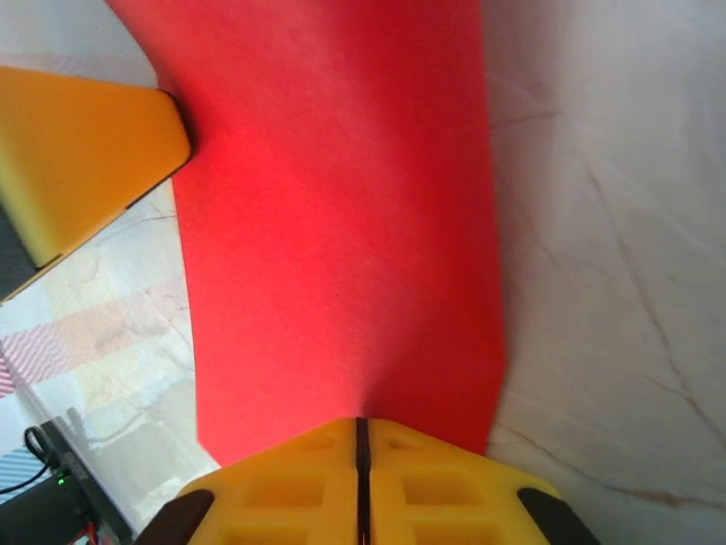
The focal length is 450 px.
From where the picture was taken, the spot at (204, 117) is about 10 cm away.
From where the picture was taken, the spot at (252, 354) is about 12 cm away.
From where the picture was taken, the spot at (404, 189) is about 7 cm away.
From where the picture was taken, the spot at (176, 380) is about 16 cm away.
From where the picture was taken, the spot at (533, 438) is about 7 cm away.
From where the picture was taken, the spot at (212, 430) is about 15 cm away.
